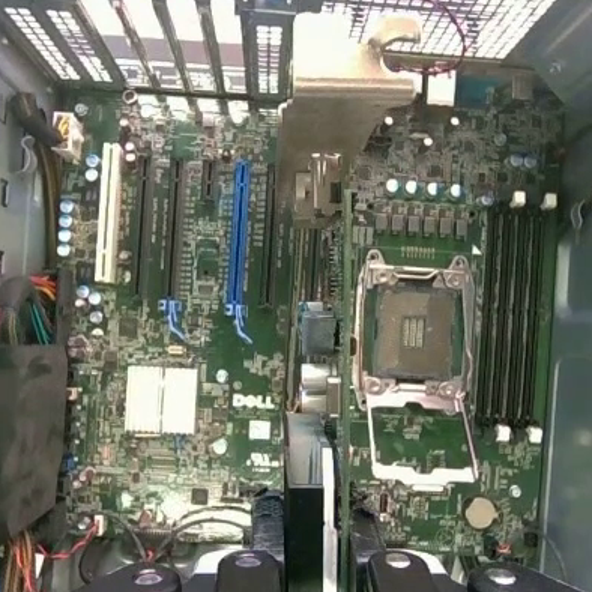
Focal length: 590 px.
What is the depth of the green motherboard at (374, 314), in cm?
37.7
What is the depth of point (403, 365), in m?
0.380
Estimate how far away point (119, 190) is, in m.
0.371
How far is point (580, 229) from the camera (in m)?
0.362
